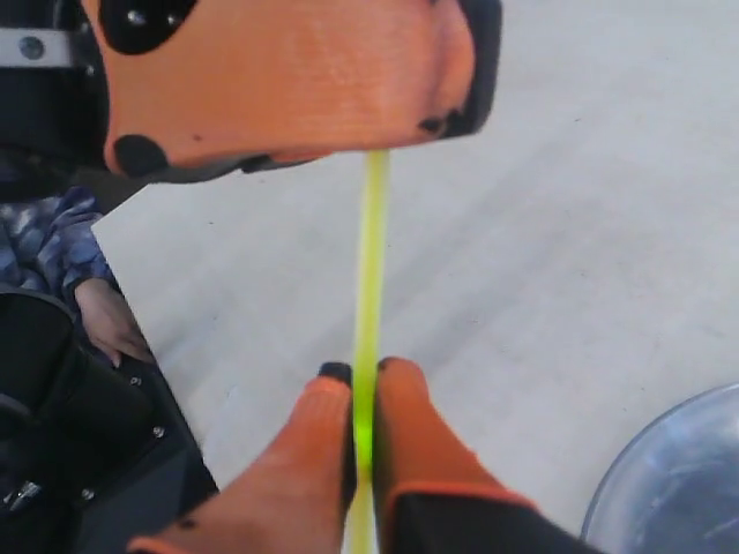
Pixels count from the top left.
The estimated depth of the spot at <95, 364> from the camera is 48.6 cm.
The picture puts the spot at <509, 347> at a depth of 42.3 cm.
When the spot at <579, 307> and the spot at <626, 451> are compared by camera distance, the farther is the spot at <579, 307>.
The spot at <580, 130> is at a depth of 55.1 cm.
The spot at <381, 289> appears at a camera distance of 51.9 cm.
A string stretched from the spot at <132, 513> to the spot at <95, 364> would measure 12.5 cm.
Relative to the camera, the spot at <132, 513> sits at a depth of 46.3 cm.
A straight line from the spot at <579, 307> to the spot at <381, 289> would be 17.3 cm long.
